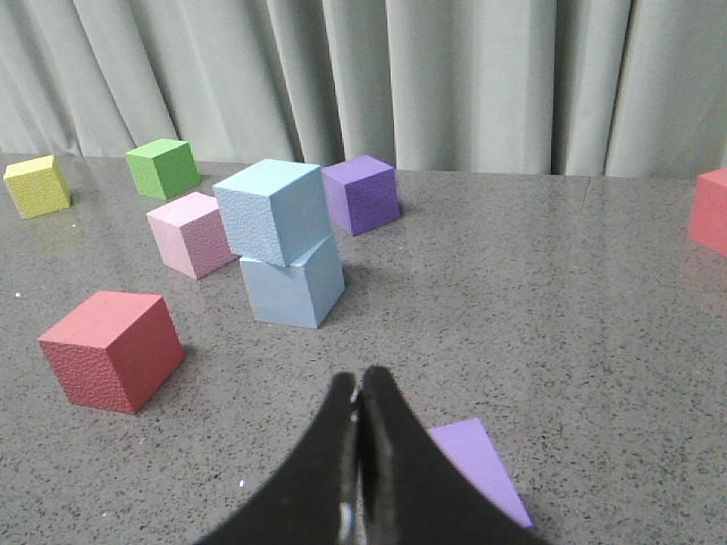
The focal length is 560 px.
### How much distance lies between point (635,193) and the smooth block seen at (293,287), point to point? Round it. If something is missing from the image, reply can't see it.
About 15 inches.

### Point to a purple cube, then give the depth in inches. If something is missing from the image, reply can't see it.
(361,193), 22 inches

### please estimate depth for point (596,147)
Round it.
About 25 inches.

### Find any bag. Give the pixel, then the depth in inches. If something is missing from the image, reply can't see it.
can't see it

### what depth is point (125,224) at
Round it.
About 27 inches.

